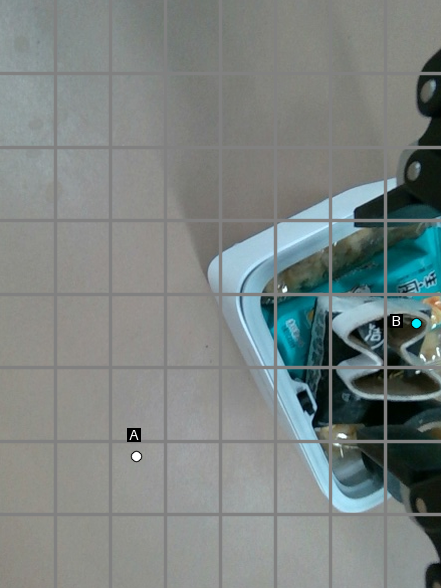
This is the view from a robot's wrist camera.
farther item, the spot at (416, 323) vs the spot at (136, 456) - The spot at (136, 456)
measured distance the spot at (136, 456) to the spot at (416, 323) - 22.4 cm
